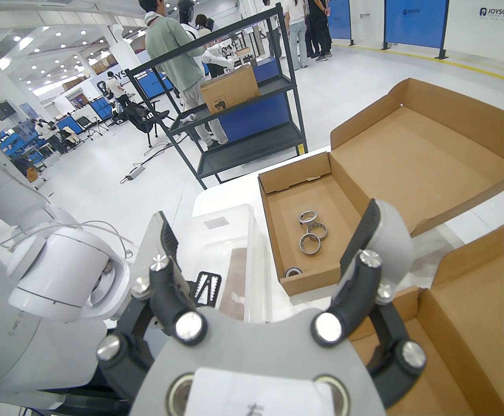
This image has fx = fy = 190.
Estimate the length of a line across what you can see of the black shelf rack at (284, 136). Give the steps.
Actual size ≈ 75.1 cm
Edges: (202, 37), (256, 159)
Size in the image = √((256 - 202)² + (159 - 37)²) = 133 px
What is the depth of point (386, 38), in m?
3.447
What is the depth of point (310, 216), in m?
0.478
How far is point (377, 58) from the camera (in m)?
3.337
